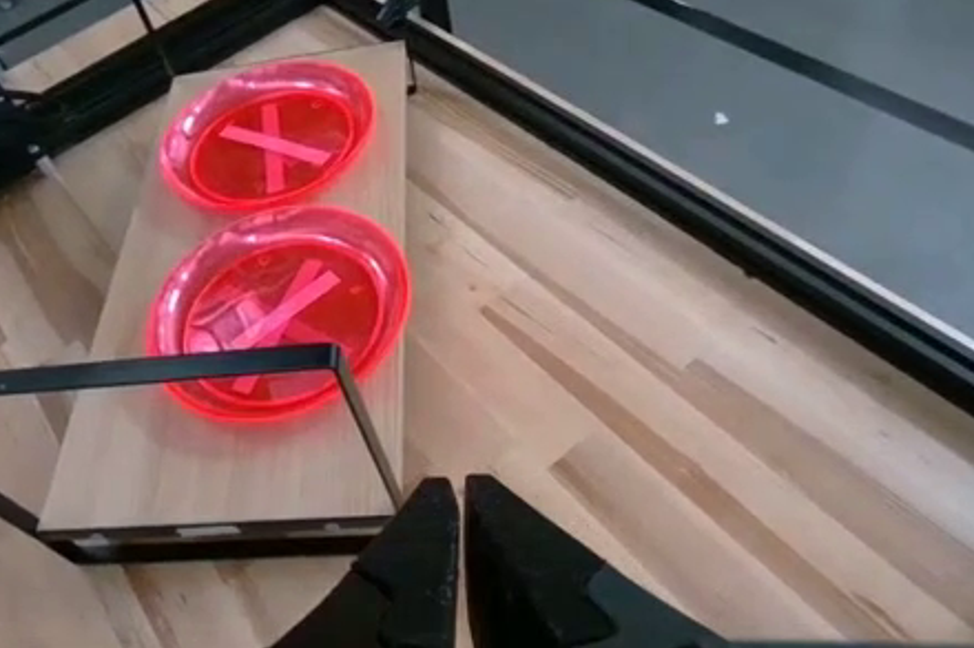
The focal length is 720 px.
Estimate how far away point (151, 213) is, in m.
0.51
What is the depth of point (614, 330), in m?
0.44
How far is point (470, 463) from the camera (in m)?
0.41
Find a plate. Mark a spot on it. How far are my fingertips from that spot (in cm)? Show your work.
Where the fingertips would meet: pixel (459, 508), depth ~ 10.9 cm
Plate: pixel (266, 138), depth ~ 53.1 cm
Ahead = object depth - fingertip depth = 53.1 - 10.9 = 42.2 cm
Right of the fingertips ~ -10.1 cm
Down from the fingertips ~ -20.2 cm
Straight-line distance = sqrt(ahead**2 + right**2 + down**2) = sqrt(42.2**2 + (-10.1)**2 + (-20.2)**2) = 47.9 cm
